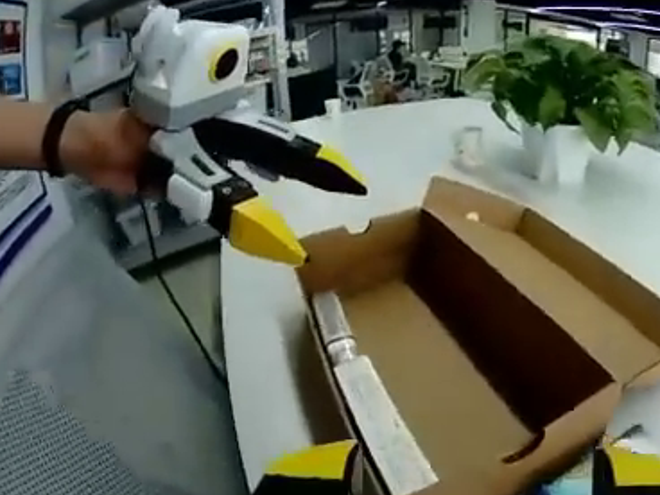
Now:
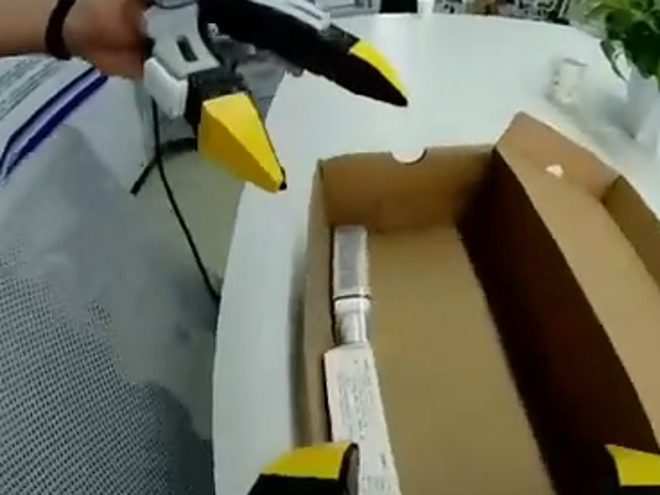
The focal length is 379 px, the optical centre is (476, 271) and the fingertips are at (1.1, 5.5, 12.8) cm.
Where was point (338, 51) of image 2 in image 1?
[307, 156]
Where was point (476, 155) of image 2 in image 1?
[408, 217]
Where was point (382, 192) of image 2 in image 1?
[343, 261]
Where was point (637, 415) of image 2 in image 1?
[584, 359]
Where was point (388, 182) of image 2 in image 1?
[346, 251]
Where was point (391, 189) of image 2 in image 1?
[350, 256]
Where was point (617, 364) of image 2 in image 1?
[560, 331]
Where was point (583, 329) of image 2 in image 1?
[526, 316]
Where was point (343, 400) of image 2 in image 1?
[357, 394]
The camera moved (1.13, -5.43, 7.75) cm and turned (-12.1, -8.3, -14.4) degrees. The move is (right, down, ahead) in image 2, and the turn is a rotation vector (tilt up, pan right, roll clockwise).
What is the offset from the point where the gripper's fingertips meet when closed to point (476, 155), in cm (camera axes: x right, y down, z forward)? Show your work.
In image 1: (408, 217)
Lens distortion: too large to triangulate
Estimated depth ≈ 31.2 cm
Right of the camera ≈ -0.1 cm
Down from the camera ≈ -10.0 cm
Offset = (right, down, depth) − fingertips = (-0.1, -10.0, 31.2) − (1.1, 5.5, 12.8) = (-1.2, -15.5, 18.4) cm
Is that point where the fingertips would close? no
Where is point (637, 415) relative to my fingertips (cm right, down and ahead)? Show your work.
In image 1: (584, 359)
Lens distortion: too large to triangulate
Estimated depth ≈ 17.5 cm
Right of the camera ≈ 8.4 cm
Down from the camera ≈ 7.5 cm
Offset = (right, down, depth) − fingertips = (8.4, 7.5, 17.5) − (1.1, 5.5, 12.8) = (7.3, 2.0, 4.7) cm
Is that point where the fingertips would close? no
